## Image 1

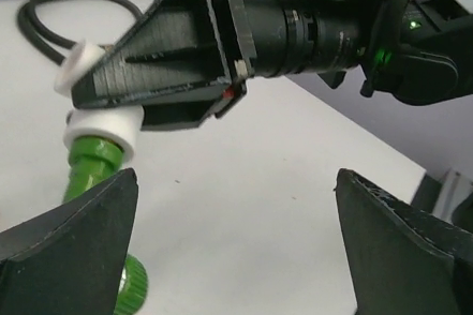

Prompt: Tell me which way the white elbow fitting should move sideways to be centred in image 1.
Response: right

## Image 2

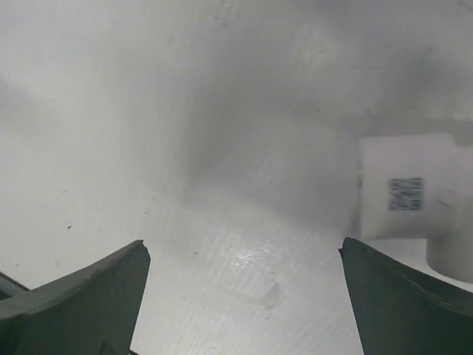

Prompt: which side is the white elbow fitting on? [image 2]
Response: right

